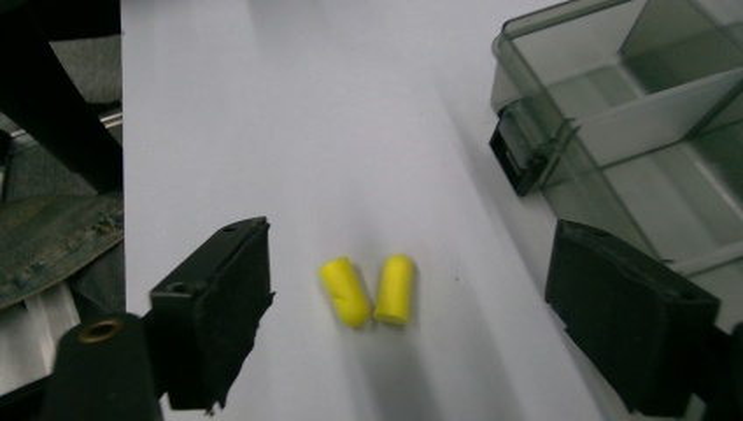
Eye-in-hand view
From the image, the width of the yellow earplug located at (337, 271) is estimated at 11 millimetres.
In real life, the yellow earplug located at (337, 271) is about 25 millimetres long.
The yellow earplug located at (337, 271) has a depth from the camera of 140 millimetres.
